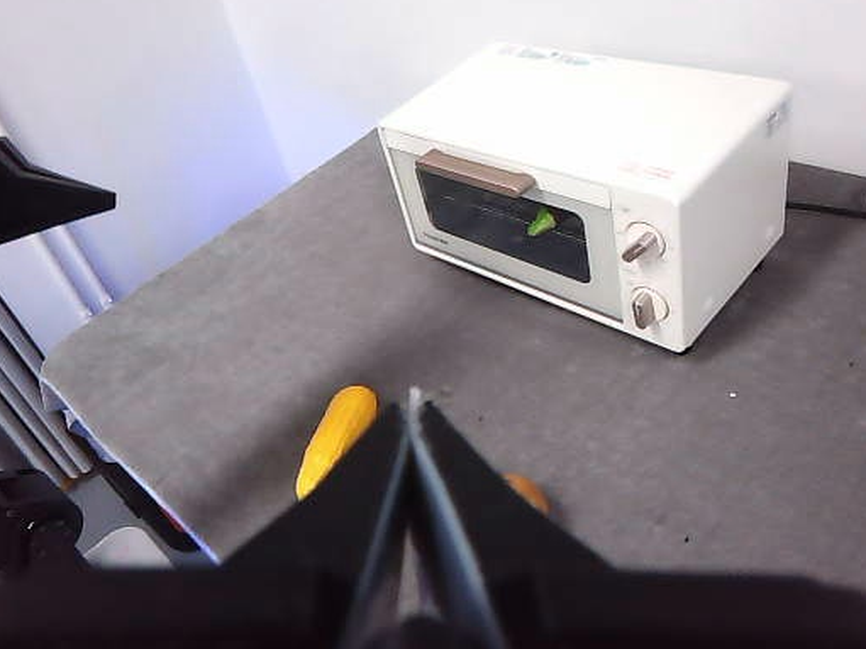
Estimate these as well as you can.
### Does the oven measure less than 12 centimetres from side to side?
no

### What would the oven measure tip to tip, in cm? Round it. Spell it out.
forty-two centimetres

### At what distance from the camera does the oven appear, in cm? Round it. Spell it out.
sixty-seven centimetres

